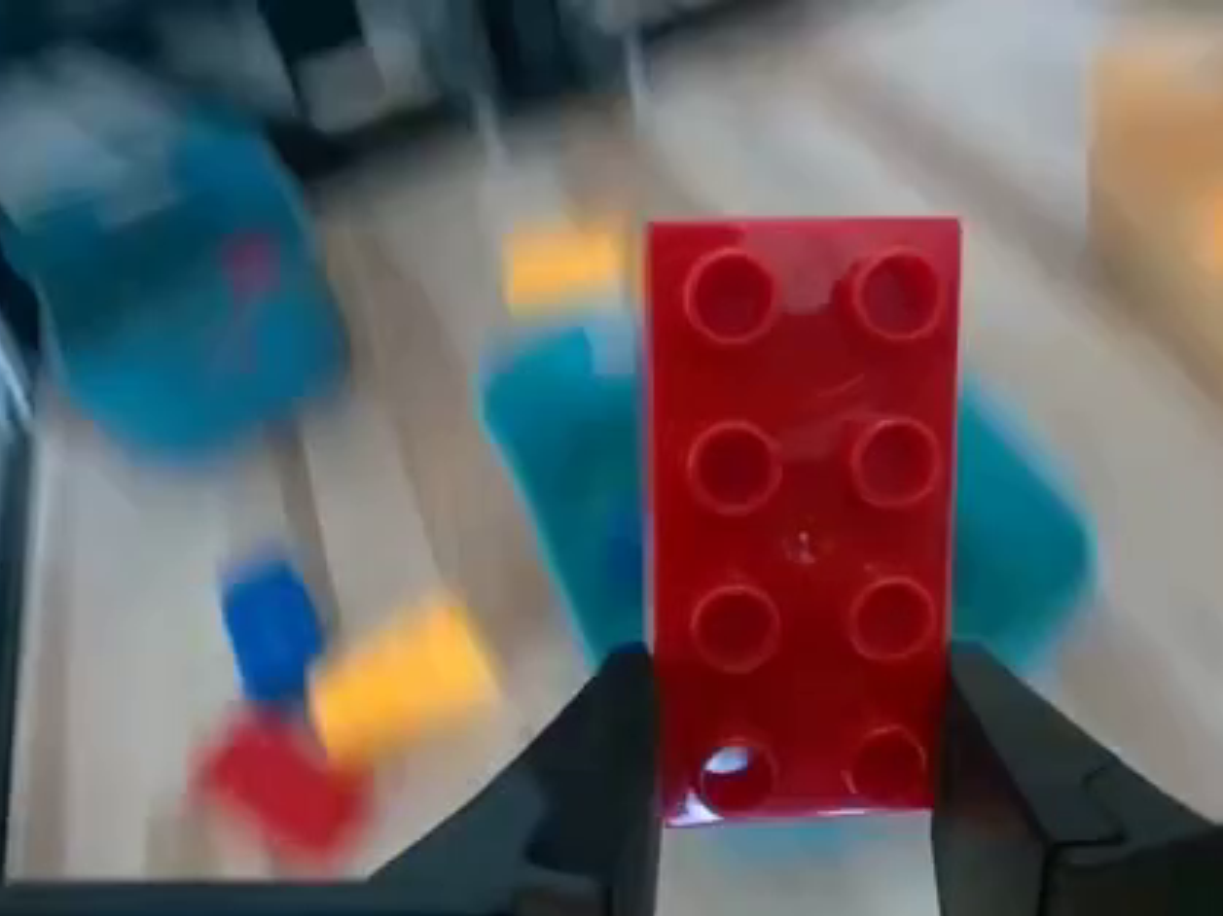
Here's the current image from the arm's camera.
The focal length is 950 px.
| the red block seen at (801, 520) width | 3 centimetres |
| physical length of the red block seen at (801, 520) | 6 centimetres |
